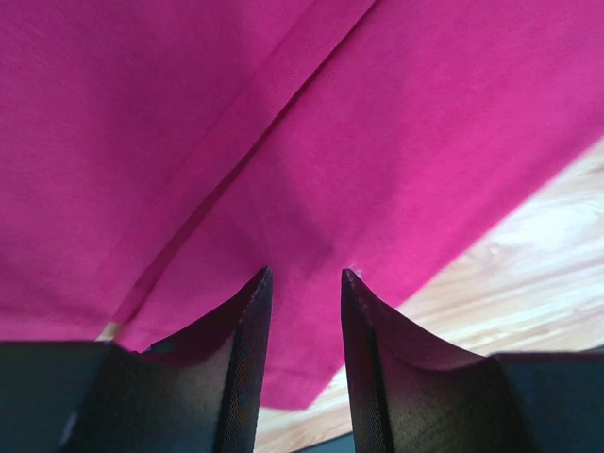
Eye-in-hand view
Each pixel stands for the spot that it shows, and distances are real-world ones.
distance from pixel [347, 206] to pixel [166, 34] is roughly 83 millimetres
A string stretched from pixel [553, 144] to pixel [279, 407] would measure 203 millimetres.
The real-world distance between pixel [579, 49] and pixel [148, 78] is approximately 140 millimetres.
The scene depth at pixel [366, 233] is 156 millimetres.
